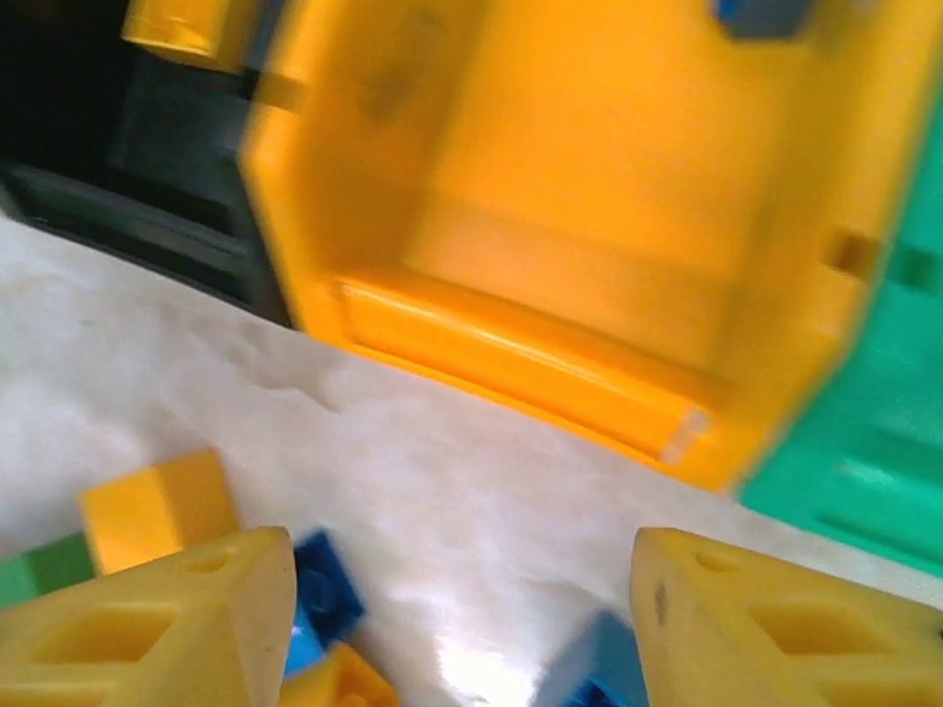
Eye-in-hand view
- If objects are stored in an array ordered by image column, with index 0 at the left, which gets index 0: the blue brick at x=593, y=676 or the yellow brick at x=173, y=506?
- the yellow brick
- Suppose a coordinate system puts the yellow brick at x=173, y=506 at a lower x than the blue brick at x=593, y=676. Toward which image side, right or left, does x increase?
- right
